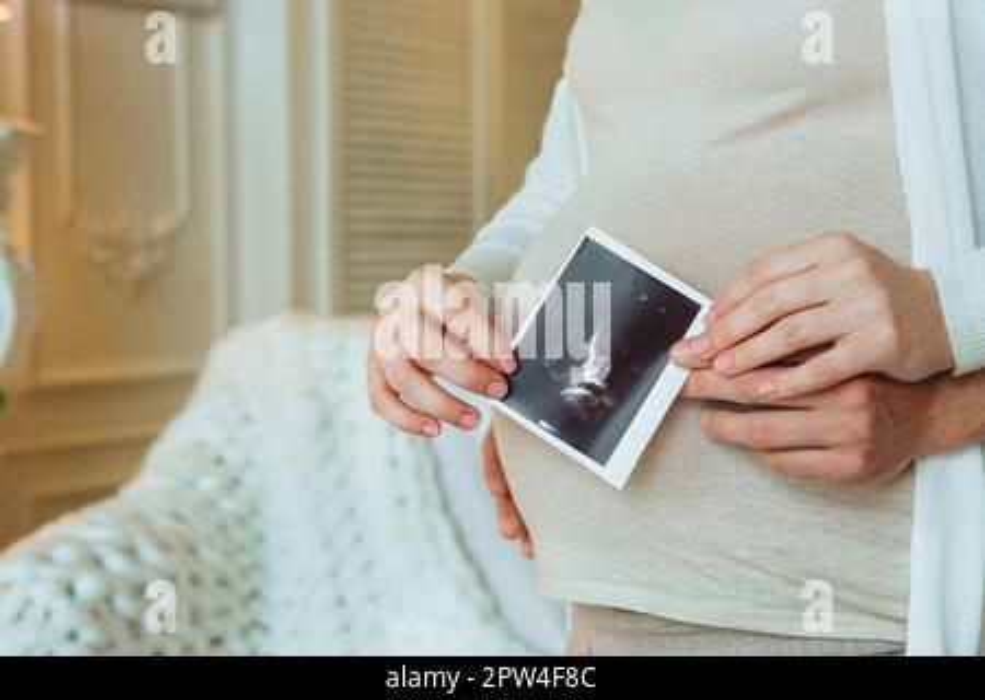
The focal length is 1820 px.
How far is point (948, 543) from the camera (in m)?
0.835
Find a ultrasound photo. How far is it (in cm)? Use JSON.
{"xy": [603, 355], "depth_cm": 87.2}
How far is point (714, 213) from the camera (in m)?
0.878
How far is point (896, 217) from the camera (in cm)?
84.1
